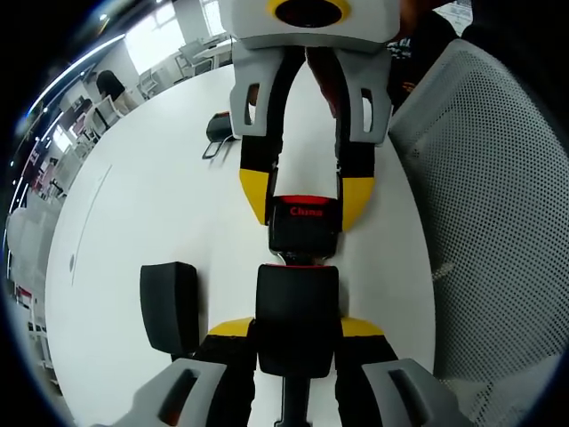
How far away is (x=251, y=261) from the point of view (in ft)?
0.483

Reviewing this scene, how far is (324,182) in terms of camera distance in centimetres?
17.2

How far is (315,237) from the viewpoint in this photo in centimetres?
12.6

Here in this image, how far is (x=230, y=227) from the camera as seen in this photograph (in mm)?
162

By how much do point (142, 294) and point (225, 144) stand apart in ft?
0.637

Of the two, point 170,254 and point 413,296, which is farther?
point 170,254

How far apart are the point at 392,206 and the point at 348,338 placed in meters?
0.126

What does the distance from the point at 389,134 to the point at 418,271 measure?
0.605 ft

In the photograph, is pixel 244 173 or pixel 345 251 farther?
pixel 345 251

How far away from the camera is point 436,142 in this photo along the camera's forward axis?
154 millimetres

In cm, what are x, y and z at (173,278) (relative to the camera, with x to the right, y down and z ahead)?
(-8.8, 3.9, 11.5)

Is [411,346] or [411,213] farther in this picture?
[411,213]

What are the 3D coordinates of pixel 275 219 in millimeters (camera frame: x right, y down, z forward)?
(-13, -5, 132)

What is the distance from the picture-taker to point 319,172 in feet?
0.586

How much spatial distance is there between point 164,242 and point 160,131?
268 millimetres

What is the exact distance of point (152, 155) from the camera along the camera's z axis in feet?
0.775

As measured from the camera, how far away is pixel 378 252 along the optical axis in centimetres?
14.0

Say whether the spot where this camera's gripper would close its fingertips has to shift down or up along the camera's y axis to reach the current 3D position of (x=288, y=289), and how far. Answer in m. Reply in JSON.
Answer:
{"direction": "up", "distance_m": 0.022}

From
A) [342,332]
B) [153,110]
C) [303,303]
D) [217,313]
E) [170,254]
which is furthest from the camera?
[153,110]

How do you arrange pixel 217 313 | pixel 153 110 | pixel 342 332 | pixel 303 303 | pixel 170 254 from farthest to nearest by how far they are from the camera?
pixel 153 110 → pixel 170 254 → pixel 217 313 → pixel 303 303 → pixel 342 332

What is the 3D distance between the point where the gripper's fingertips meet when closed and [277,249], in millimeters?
47

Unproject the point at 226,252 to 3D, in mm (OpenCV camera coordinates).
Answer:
(-57, 22, 153)

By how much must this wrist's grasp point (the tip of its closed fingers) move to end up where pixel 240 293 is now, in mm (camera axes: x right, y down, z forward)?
(-45, -7, 22)

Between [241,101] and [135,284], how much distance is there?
0.205 metres

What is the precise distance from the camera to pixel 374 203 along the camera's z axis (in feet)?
0.522

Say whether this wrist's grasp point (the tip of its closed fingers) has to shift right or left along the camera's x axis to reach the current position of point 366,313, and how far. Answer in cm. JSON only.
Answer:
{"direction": "right", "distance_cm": 5.1}

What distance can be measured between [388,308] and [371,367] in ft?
0.277
